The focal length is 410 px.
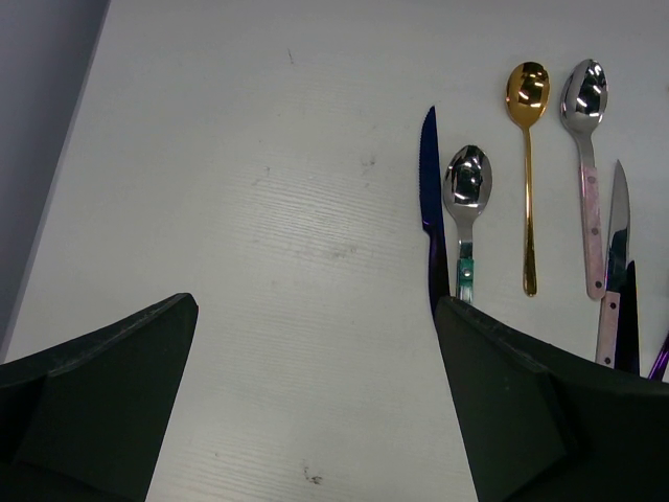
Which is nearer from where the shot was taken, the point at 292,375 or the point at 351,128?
the point at 292,375

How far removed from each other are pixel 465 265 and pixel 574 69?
20.5cm

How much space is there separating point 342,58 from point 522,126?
178 millimetres

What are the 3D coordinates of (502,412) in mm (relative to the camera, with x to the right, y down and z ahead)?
(40, 36, 95)

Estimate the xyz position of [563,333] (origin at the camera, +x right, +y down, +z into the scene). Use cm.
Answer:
(19.6, 6.3, 34.0)

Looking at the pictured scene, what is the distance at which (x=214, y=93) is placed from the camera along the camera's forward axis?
0.386 m

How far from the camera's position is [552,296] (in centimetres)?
34.5

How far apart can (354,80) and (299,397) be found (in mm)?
291

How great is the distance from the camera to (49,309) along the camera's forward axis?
0.357 metres

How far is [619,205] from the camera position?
0.356 m

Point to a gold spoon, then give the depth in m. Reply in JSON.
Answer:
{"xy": [528, 105], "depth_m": 0.359}

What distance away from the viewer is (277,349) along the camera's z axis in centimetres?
34.5

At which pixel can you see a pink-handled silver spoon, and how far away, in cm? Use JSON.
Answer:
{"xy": [584, 116], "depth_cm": 35.5}

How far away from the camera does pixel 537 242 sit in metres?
0.353

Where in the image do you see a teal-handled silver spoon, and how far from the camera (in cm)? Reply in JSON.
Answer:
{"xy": [467, 188], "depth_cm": 34.1}

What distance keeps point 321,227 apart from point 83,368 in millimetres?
287

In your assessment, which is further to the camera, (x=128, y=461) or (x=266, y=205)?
(x=266, y=205)

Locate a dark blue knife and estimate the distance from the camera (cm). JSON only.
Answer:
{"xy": [429, 200], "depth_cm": 35.9}

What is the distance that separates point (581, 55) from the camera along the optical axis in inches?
14.97

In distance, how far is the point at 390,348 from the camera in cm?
34.2

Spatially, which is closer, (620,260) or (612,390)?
(612,390)
